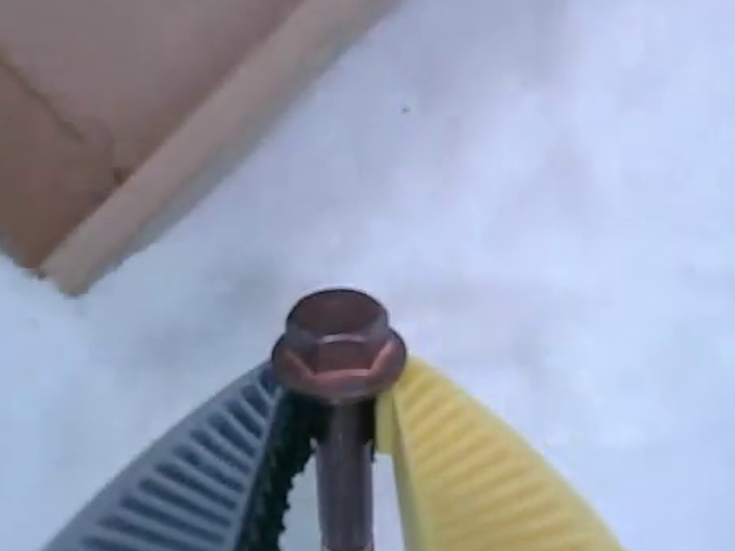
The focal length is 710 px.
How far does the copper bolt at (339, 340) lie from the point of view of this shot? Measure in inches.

roughly 4.4 in

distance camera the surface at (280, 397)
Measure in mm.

roughly 114 mm

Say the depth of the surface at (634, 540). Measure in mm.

roughly 161 mm

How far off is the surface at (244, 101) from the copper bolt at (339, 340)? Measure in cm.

roughly 4.3 cm

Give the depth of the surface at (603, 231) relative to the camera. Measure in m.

roughly 0.145 m

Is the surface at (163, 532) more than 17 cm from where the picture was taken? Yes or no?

no

